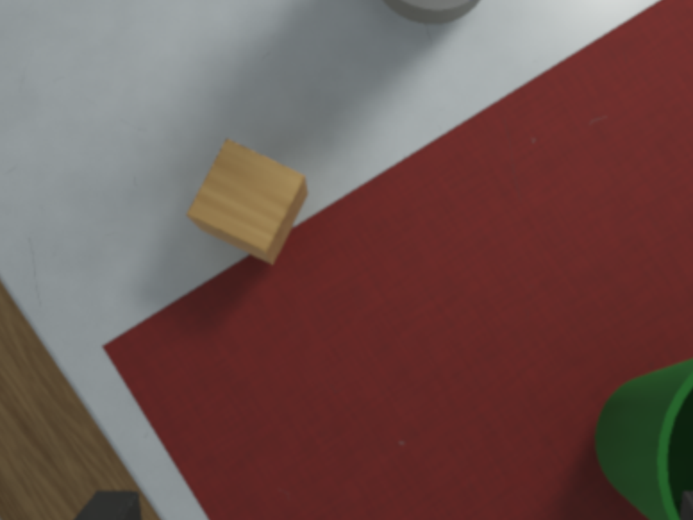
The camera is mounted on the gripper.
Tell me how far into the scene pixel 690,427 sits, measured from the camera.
32.6 cm
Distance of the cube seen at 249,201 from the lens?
30.6 cm
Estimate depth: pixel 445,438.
32.8 cm
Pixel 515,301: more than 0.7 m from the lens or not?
No
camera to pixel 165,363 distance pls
33.1 cm
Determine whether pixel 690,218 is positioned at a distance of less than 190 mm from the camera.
No
